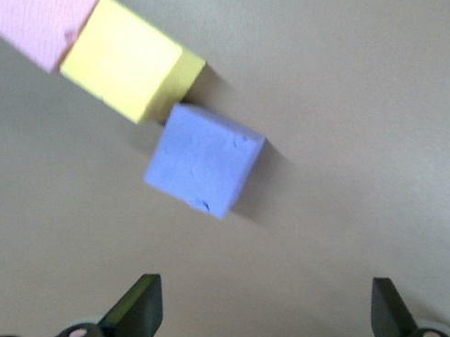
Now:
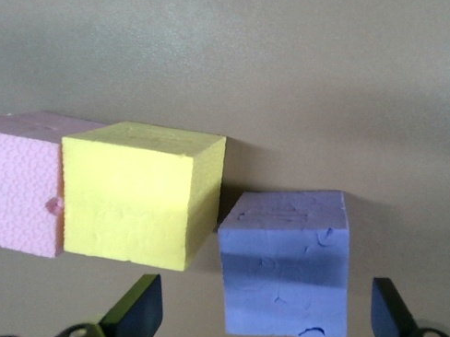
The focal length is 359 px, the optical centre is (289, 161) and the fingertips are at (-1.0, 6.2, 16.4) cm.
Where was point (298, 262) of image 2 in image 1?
[215, 152]
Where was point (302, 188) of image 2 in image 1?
[240, 122]
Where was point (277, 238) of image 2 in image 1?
[208, 128]
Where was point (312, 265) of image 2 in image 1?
[223, 158]
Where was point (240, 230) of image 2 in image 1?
[187, 112]
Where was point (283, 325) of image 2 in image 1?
[184, 191]
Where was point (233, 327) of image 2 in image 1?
[150, 177]
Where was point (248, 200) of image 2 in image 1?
[201, 107]
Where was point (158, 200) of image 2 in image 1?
[145, 66]
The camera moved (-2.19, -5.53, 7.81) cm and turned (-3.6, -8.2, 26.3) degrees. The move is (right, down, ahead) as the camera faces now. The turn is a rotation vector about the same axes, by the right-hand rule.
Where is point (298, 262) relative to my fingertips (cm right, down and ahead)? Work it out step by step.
In image 1: (215, 152)
Lens distortion: small
Corrected for the turn = (215, 152) rotated by (3.6, 8.2, -26.3) degrees = (264, 152)
Disparity in y = 152 - 262 = -110 px
Pixels from centre = 152 - 161 = -9 px
Depth = (focal length * move down - pixels from centre * move ahead) / disparity = (359 * (-5.53) - (-9) * 7.81) / (-110) = (-1985.27 - (-70.29)) / (-110) = -1914.98 / (-110) = 17.4 cm
Right of the camera = (x - centre x) * depth / focal length = (298 - 289) * 17.4 / 359 = 0.4 cm
Down from the camera = (y - centre y) * depth / focal length = (262 - 161) * 17.4 / 359 = 4.9 cm
From the fingertips = (right, down, depth) - fingertips = (0.4, 4.9, 17.4) - (-1.0, 6.2, 16.4) = (1.4, -1.3, 1.0) cm
Between the fingers? maybe
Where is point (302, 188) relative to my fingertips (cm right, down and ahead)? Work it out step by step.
In image 1: (240, 122)
Lens distortion: small
Corrected for the turn = (240, 122) rotated by (3.6, 8.2, -26.3) degrees = (273, 115)
Disparity in y = 115 - 188 = -73 px
Pixels from centre = 115 - 161 = -46 px
Depth = (focal length * move down - pixels from centre * move ahead) / disparity = (359 * (-5.53) - (-46) * 7.81) / (-73) = (-1985.27 - (-359.26)) / (-73) = -1626.01 / (-73) = 22.3 cm
Right of the camera = (x - centre x) * depth / focal length = (302 - 289) * 22.3 / 359 = 0.8 cm
Down from the camera = (y - centre y) * depth / focal length = (188 - 161) * 22.3 / 359 = 1.7 cm
From the fingertips = (right, down, depth) - fingertips = (0.8, 1.7, 22.3) - (-1.0, 6.2, 16.4) = (1.8, -4.5, 5.9) cm
Between the fingers? no
